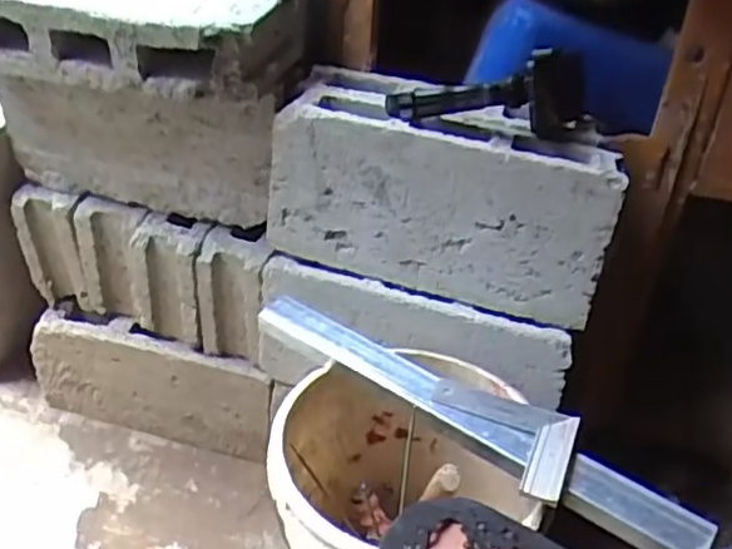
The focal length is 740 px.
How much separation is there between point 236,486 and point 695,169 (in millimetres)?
848

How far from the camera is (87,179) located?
1031 millimetres

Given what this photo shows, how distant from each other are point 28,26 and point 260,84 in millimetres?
268

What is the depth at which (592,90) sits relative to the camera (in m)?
0.969

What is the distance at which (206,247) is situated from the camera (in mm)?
1004

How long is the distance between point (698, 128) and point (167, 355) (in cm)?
81.4

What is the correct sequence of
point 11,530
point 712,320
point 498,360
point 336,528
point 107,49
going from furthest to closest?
point 712,320
point 11,530
point 498,360
point 107,49
point 336,528

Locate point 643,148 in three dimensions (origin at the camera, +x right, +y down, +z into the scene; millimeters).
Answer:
(370, -168, 991)

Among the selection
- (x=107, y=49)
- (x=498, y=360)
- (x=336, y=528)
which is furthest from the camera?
(x=498, y=360)

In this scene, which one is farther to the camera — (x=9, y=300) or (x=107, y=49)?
(x=9, y=300)

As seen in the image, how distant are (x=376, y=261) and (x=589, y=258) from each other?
25.2cm

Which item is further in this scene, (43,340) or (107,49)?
(43,340)

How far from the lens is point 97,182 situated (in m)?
1.026

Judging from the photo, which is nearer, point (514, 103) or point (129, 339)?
point (514, 103)

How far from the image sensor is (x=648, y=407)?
122.7 centimetres

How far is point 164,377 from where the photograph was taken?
1139mm

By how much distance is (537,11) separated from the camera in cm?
95.9

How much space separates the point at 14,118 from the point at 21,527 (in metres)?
0.576

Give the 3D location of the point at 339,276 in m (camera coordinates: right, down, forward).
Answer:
(-0.034, 0.002, 0.947)

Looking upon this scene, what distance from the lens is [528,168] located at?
2.654ft

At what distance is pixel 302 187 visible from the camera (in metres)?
0.887

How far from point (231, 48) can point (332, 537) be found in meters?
0.508

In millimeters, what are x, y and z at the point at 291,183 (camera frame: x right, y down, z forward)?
(-89, -108, 886)
